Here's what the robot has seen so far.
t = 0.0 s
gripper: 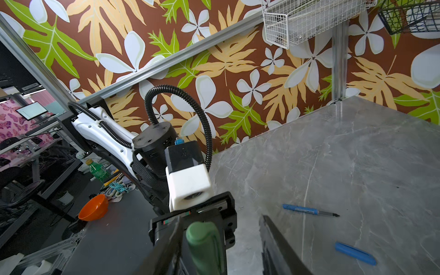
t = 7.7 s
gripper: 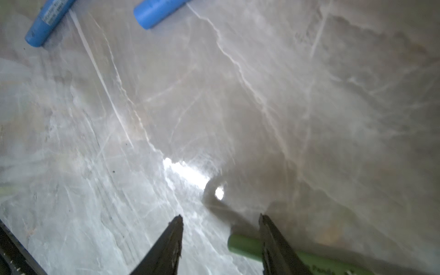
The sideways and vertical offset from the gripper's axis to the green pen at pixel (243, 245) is two centimetres to the right and two centimetres down.
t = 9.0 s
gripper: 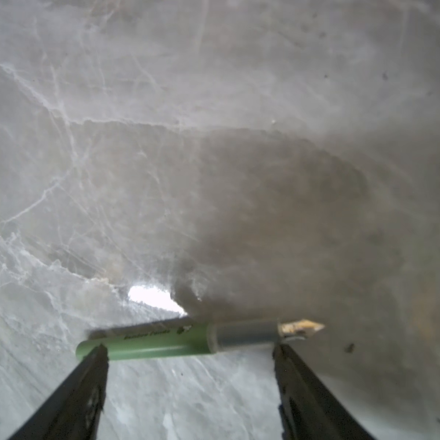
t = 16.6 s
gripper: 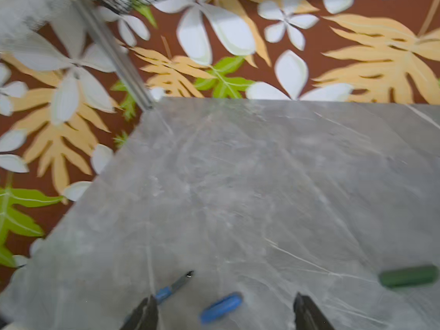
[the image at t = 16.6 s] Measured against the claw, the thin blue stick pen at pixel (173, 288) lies left.
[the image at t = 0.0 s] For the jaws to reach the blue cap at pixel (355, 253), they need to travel twenty-six centimetres to the right, twenty-three centimetres down and ten centimetres forward.
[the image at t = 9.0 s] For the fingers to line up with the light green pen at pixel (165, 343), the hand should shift one centimetre to the left.
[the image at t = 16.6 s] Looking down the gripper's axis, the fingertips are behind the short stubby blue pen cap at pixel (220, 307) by sixteen centimetres.
